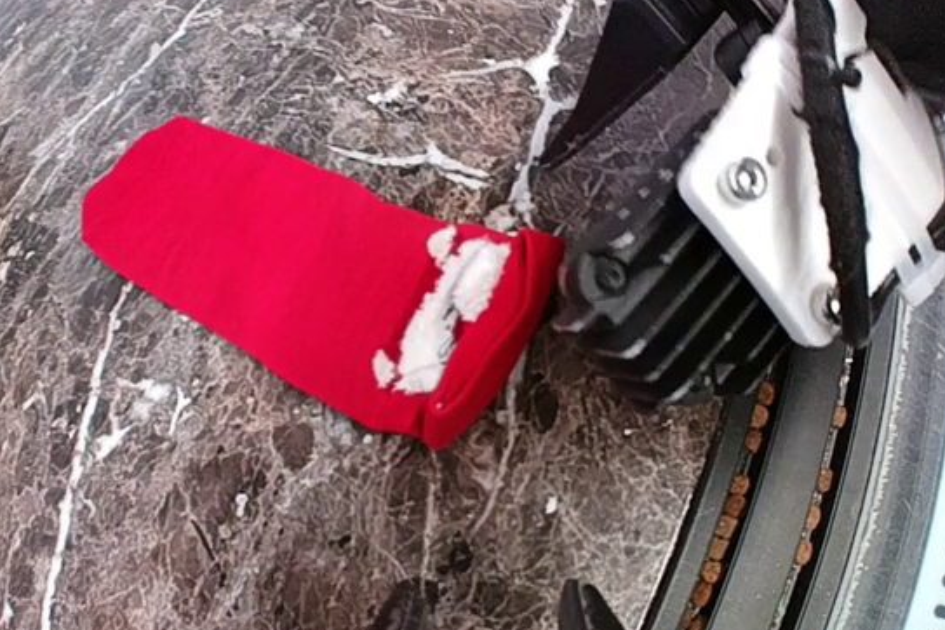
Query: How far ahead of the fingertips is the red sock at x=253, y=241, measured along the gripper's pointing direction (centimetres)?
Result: The red sock at x=253, y=241 is 14.9cm ahead.
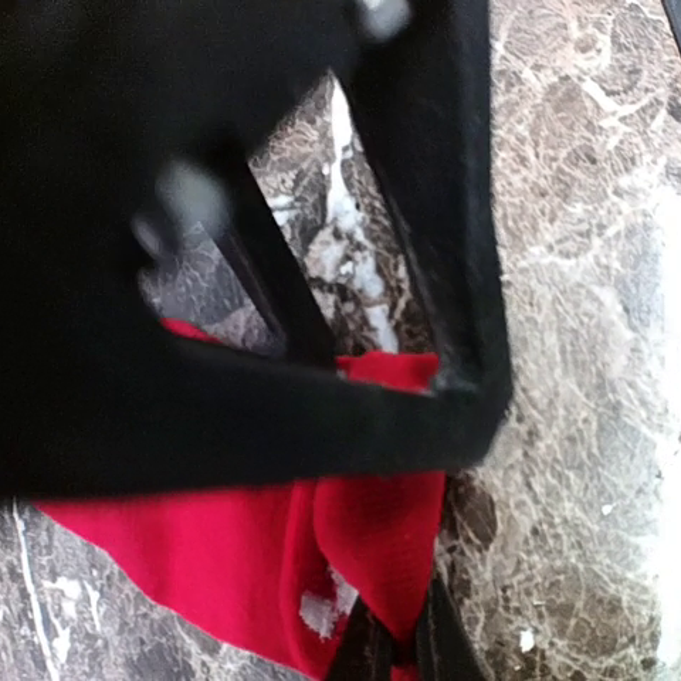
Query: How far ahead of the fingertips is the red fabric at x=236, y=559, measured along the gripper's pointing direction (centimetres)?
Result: The red fabric at x=236, y=559 is 1.6cm ahead.
